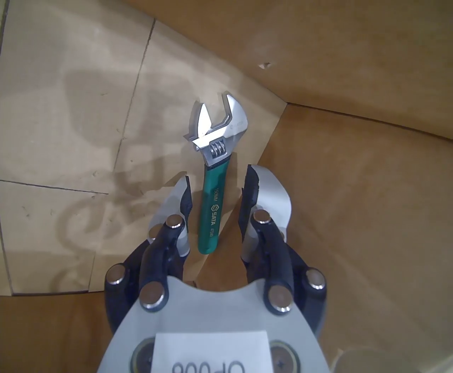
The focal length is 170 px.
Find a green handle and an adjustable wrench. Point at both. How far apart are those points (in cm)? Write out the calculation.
Green handle: at (214, 176), depth: about 13.0 cm
Adjustable wrench: at (216, 141), depth: about 11.8 cm
Gap in the image plane: about 2.4 cm
Depth gap = 13.0 - 11.8 = 1.2 cm
Distance = sqrt(gap in the image plane^2 + depth gap^2) = sqrt(2.4^2 + 1.2^2) = 2.7 cm
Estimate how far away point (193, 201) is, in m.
0.15
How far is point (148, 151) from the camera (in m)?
0.11
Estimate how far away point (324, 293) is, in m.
0.06
